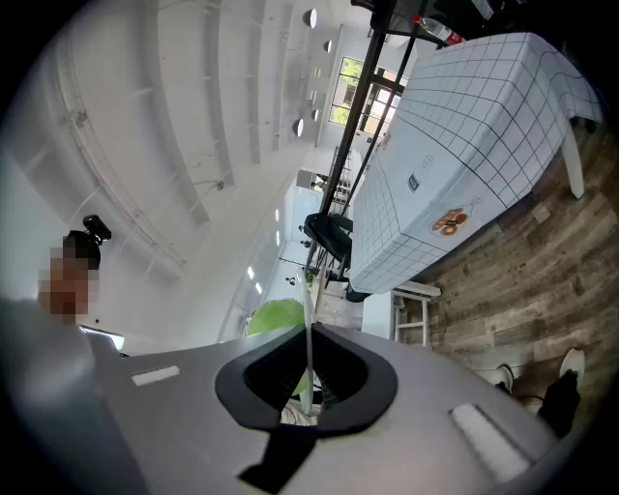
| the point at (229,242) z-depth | 2.81 m |
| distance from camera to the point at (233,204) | 3.20 m |
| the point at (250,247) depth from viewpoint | 2.90 m |
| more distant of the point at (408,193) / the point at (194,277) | the point at (194,277) |
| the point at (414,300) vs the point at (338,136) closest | the point at (414,300) |
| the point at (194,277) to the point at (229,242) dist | 0.98 m |
